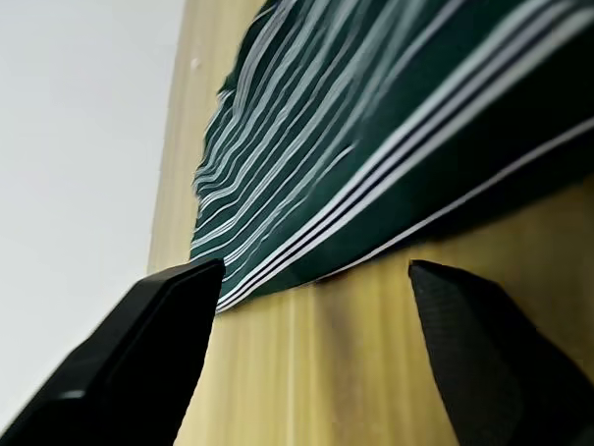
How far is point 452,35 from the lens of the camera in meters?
0.10

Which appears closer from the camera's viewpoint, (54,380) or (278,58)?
(54,380)

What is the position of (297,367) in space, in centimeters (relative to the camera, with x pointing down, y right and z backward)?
(7.4, 0.0, -14.7)

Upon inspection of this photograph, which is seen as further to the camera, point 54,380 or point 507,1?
point 507,1

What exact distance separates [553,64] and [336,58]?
0.11 metres

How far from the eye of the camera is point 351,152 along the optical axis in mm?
129

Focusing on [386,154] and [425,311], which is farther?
[386,154]

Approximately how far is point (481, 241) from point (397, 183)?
3.4 cm

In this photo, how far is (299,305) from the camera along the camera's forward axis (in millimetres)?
152

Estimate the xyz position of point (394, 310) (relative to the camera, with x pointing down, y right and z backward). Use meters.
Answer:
(0.033, 0.037, -0.110)

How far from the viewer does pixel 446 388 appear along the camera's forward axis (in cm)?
7.2

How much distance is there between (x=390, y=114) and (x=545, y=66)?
0.153 ft

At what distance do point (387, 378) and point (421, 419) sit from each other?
0.65 inches

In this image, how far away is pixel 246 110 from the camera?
23.7 centimetres

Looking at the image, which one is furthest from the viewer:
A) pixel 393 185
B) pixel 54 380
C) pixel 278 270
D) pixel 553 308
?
pixel 278 270

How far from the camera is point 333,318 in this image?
5.25 inches

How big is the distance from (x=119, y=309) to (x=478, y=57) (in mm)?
114

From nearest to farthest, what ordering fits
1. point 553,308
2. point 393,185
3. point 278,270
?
1. point 553,308
2. point 393,185
3. point 278,270

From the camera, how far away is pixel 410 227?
0.11 meters

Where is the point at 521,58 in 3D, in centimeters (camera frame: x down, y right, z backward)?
(-4.3, 5.9, -7.8)

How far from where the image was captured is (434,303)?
0.255 ft

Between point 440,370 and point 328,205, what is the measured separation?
0.254 feet

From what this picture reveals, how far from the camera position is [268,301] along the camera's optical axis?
17.7cm
